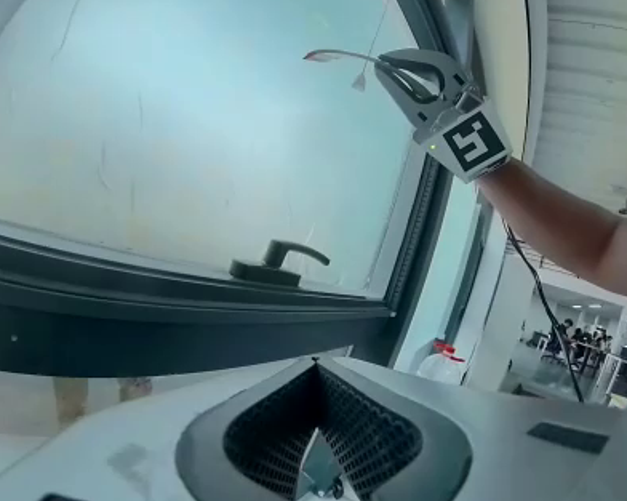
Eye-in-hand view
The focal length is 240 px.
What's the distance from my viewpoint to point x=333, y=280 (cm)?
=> 49.7cm.
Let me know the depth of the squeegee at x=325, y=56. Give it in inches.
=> Estimated at 12.9in.
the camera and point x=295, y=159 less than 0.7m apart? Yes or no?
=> yes
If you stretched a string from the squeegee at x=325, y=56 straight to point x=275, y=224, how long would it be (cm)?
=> I'd say 29.0cm.
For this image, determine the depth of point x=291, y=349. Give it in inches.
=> Its depth is about 14.2in.
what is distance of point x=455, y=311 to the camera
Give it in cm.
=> Point x=455, y=311 sits about 189.2cm away.
